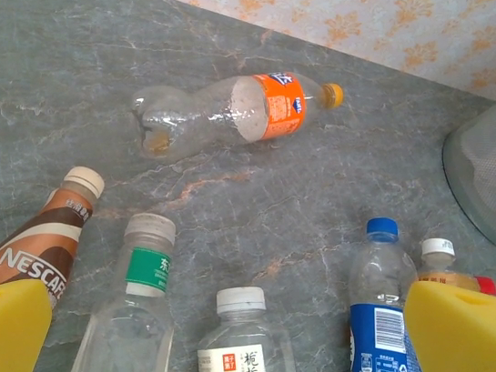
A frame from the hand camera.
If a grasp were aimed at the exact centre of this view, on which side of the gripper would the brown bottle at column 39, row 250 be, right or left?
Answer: Left
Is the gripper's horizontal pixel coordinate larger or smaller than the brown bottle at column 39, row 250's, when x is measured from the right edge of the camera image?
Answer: Smaller
